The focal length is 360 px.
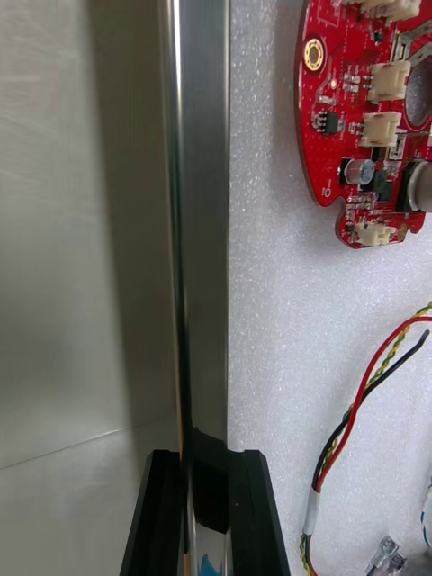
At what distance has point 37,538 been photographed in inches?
4.26

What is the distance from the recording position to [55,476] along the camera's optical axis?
4.12 inches

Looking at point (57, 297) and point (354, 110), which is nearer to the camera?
point (57, 297)

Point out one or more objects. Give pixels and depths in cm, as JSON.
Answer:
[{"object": "circuit board", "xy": [370, 117], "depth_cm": 11.2}]

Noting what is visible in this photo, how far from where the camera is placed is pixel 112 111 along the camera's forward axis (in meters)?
0.082

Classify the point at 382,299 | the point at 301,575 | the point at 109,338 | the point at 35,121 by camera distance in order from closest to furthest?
the point at 35,121 → the point at 109,338 → the point at 382,299 → the point at 301,575

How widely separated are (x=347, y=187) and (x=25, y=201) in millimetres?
97

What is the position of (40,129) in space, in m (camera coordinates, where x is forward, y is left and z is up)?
(0.077, 0.036, 0.035)

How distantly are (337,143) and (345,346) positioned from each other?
0.084 meters

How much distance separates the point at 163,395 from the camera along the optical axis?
11.4 cm

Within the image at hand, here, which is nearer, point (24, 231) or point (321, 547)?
point (24, 231)

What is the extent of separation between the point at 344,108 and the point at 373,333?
98mm

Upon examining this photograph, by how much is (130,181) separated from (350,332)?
0.367ft

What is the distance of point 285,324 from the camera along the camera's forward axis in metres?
0.132

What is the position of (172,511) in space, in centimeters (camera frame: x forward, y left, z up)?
(8.0, 0.8, -5.1)

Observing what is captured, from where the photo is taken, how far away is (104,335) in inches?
3.87

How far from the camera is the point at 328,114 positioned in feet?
0.348

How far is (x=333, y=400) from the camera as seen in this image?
0.161 meters
